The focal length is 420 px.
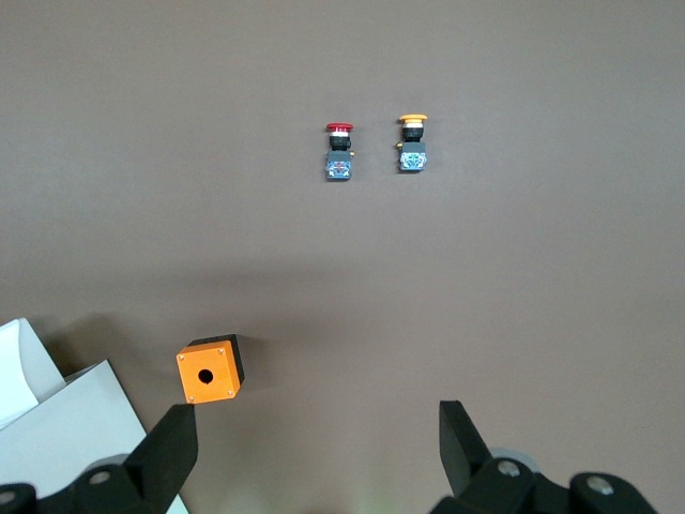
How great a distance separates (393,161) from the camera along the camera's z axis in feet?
2.01

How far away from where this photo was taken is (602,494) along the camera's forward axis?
3.62 inches

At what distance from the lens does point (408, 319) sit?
645mm

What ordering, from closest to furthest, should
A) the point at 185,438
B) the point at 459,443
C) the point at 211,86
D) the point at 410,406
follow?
the point at 459,443 → the point at 185,438 → the point at 211,86 → the point at 410,406

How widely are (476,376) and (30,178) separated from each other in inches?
29.56

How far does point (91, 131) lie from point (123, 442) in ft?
1.53

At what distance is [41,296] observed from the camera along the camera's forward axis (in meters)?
0.64

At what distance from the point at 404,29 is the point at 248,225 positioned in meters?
0.36

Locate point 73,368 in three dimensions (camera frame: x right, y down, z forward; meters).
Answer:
(-0.436, 0.177, 0.659)

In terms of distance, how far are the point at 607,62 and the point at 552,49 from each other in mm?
81

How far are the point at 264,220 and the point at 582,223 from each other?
1.576 feet

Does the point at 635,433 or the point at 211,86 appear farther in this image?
the point at 635,433

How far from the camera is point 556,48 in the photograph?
587 mm

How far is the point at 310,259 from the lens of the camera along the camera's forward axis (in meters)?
0.63

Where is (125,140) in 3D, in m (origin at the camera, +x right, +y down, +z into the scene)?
(-0.325, -0.175, 0.610)

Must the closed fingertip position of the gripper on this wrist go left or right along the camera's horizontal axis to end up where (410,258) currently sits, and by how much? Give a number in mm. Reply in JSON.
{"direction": "right", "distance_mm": 110}

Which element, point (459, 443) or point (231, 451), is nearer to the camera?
point (459, 443)

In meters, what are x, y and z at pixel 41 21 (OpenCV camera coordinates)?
(-0.433, -0.337, 0.586)

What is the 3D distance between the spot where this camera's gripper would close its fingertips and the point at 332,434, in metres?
0.56

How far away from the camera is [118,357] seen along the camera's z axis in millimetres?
656

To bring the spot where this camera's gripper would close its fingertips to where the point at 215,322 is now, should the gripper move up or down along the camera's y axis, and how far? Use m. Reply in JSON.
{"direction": "down", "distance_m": 0.041}

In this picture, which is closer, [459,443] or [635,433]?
[459,443]

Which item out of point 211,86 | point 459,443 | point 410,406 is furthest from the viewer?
point 410,406

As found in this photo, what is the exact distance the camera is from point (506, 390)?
0.66m

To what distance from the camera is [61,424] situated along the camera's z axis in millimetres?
515

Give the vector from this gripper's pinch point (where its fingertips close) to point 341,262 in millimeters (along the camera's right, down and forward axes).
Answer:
(6, -53, 470)

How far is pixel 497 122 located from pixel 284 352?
474mm
